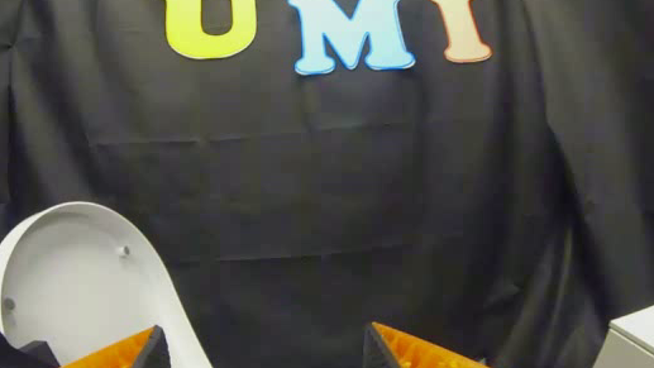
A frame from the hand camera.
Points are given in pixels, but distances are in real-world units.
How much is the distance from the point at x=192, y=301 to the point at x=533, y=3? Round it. 1.57 metres
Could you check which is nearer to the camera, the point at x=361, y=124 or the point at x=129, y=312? the point at x=129, y=312
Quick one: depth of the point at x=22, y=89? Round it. 0.96 metres
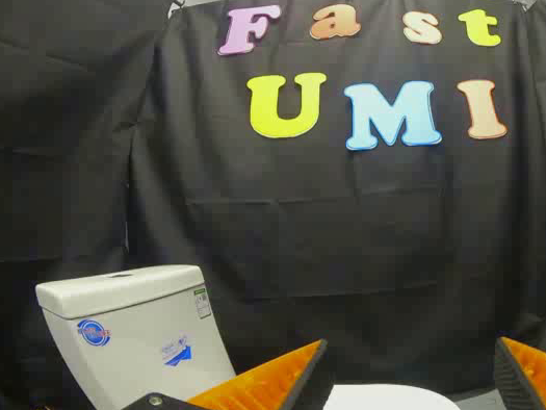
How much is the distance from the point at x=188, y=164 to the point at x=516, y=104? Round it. 1.39 metres
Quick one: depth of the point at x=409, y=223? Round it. 1.14 metres
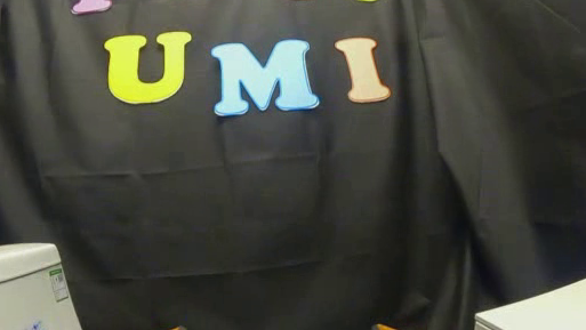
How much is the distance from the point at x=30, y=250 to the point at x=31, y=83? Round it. 0.93 metres
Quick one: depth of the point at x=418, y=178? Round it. 1.28 metres
